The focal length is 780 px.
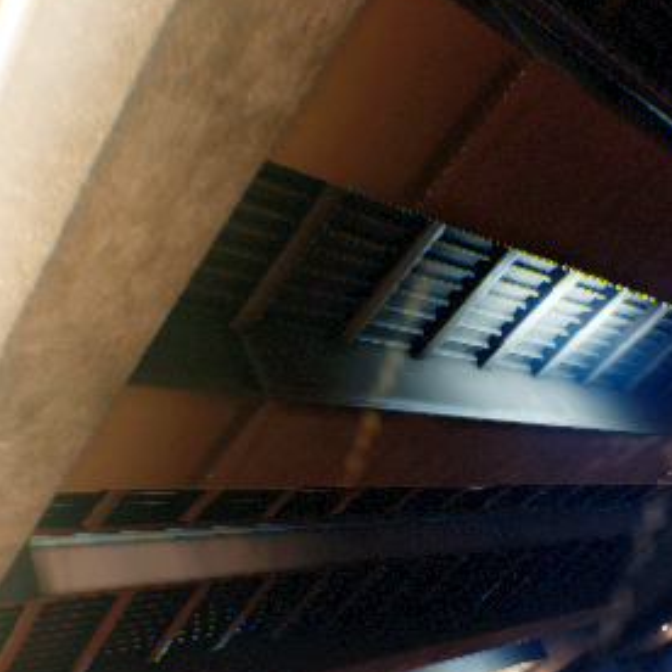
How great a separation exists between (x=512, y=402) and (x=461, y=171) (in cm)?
674

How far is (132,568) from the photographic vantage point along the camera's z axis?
17.1 meters

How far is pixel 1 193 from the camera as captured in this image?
557cm

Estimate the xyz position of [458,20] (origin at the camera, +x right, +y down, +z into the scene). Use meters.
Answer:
(1.19, -2.82, 7.43)

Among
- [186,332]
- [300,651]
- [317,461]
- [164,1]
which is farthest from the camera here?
[300,651]

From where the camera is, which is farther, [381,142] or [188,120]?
[381,142]

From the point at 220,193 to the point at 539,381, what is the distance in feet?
34.4

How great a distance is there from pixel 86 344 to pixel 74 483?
145 inches

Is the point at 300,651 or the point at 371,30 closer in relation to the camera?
the point at 371,30

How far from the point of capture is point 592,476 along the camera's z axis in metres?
18.0

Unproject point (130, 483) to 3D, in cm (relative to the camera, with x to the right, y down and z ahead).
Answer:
(-265, 206, 1116)

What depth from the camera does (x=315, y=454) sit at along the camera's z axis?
12.3m

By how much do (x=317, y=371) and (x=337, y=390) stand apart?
0.40m

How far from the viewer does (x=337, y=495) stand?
1755cm

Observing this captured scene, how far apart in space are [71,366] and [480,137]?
4.68 m

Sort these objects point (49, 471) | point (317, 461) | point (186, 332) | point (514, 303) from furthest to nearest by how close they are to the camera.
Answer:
point (514, 303)
point (317, 461)
point (186, 332)
point (49, 471)

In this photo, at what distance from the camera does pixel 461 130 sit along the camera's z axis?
839 cm

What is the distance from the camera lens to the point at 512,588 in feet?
91.7

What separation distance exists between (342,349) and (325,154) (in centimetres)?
495

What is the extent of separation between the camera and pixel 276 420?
11248 mm

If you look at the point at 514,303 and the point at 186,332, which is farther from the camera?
the point at 514,303

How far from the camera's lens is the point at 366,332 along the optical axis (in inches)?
521

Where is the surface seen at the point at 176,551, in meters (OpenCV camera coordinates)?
(-3.37, 4.87, 17.93)
